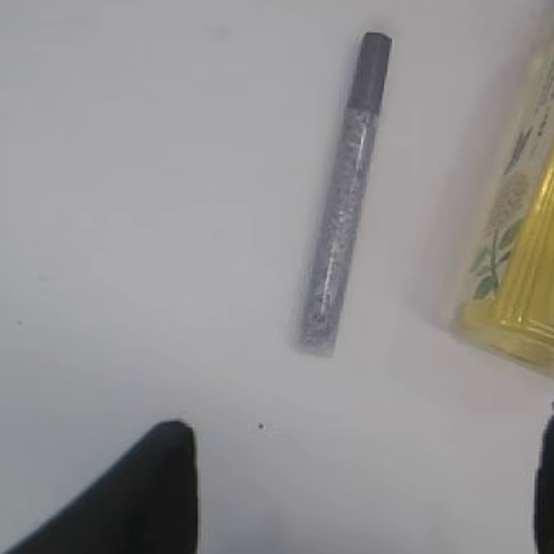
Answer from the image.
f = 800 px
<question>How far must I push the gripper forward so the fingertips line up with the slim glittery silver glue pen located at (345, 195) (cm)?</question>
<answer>19.5</answer>
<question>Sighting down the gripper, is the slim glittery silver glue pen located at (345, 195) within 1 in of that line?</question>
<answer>Yes</answer>
